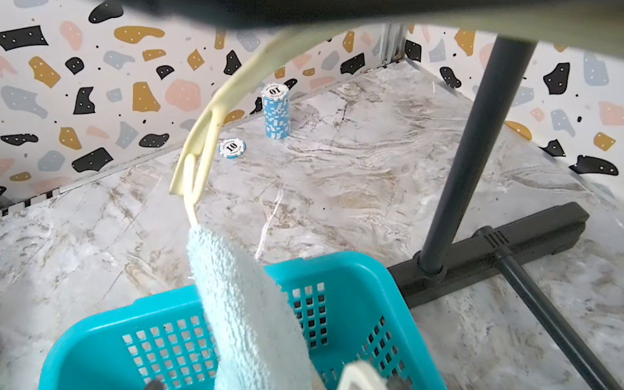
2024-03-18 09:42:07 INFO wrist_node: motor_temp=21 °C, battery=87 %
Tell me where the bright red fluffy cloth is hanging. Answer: The fluffy cloth is pale blue, not red; it hangs from the pale yellow gripper finger.
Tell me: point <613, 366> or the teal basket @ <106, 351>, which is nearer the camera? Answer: teal basket @ <106, 351>
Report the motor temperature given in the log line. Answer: 21 °C
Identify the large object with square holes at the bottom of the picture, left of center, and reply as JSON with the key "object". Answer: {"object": "basket"}
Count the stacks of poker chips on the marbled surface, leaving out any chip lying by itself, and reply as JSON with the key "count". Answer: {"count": 1}
